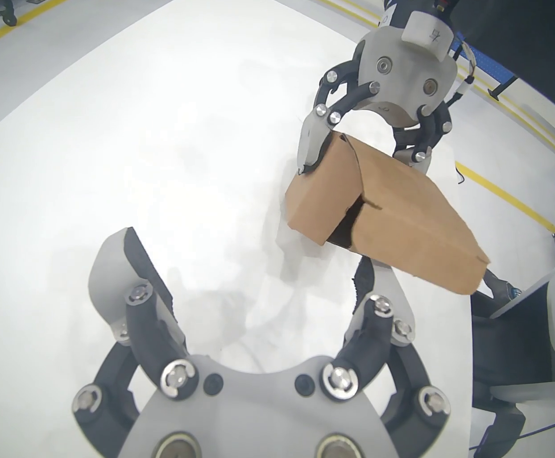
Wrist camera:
Prompt: From this vantage point, how far off is the carton at pixel (403, 227)?
Response: 10.7 cm

Prompt: From this vantage point, how far off is the spot at (254, 64)?
Response: 32.8 cm

Prompt: From this vantage point, how far off is the spot at (266, 325)?
Response: 18.5 cm

Prompt: From this vantage point, how far off is the spot at (361, 14)?
Response: 220.1 cm

Prompt: From this vantage point, how far off is the spot at (177, 296)?
Response: 17.0 cm

Prompt: From this vantage point, how far off is the spot at (258, 384)?
Response: 5.1 cm

